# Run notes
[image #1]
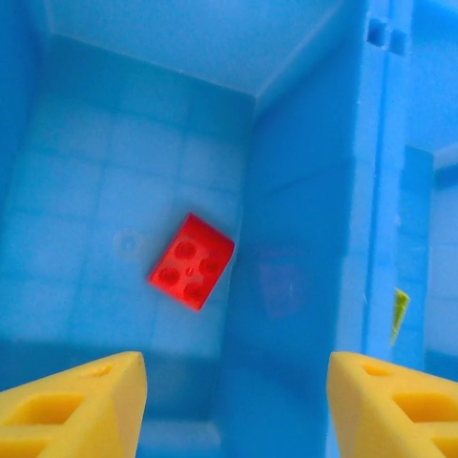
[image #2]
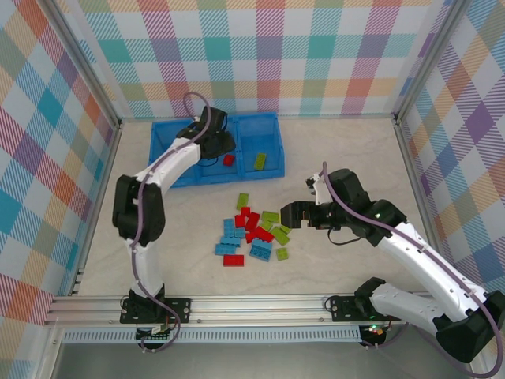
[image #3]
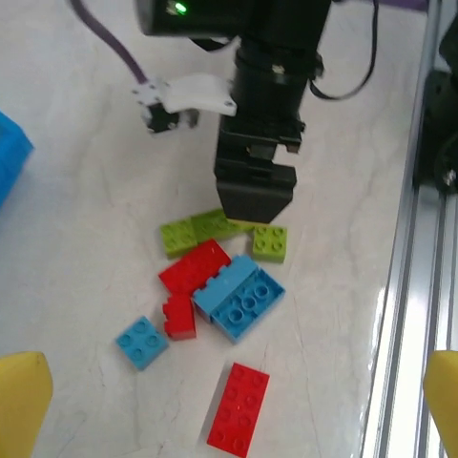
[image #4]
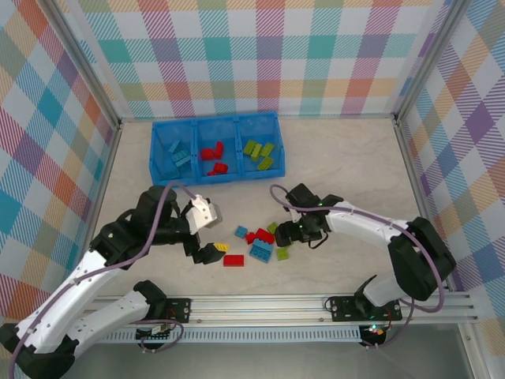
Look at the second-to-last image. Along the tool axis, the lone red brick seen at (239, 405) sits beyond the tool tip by 5.3 inches.
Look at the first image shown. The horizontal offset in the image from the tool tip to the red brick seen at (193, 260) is 0.9 inches left.
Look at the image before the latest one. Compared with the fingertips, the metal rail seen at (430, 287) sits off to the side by 7.5 inches right.
